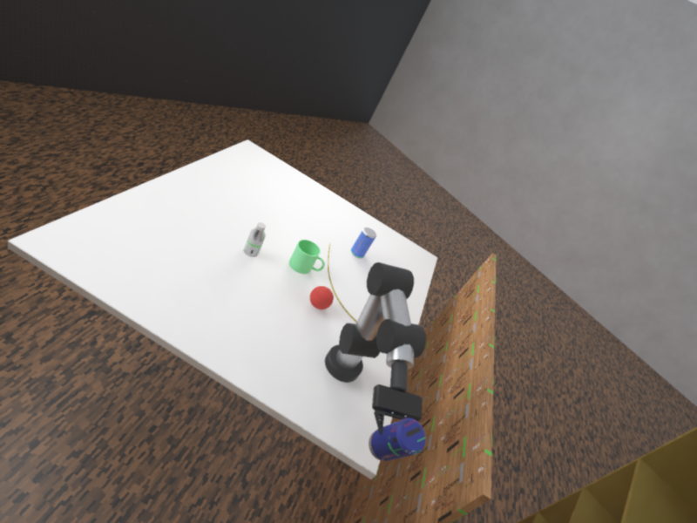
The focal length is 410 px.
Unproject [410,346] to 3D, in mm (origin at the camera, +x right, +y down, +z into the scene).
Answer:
(154, 210, 1005)

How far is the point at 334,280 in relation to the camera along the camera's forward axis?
1511 mm

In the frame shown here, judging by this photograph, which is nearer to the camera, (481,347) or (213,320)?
(213,320)

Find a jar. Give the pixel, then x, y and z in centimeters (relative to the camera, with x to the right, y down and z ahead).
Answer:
[397,440], at (10.1, 36.7, 83.2)

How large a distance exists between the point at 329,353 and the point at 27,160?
2240 mm

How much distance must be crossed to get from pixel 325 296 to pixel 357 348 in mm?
264

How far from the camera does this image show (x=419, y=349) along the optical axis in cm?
101.7

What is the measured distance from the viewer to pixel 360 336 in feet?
3.624

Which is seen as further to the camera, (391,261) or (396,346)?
(391,261)

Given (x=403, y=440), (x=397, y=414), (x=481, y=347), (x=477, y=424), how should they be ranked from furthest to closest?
(x=481, y=347), (x=477, y=424), (x=397, y=414), (x=403, y=440)

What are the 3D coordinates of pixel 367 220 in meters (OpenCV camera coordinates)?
(0.091, -0.200, 1.961)

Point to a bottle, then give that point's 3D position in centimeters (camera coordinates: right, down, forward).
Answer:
(255, 241), at (-31.1, -6.9, 135.7)

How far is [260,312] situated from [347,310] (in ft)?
1.037

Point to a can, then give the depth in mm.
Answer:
(363, 242), 1635 mm

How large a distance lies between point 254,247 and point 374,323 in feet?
1.726

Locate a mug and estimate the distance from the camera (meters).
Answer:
[303, 260], 1.414 meters

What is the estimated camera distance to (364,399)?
116.9 cm

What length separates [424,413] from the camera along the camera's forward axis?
1523 millimetres

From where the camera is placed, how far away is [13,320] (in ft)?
5.351

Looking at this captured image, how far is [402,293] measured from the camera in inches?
41.12

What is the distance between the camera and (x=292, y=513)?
1.564 m
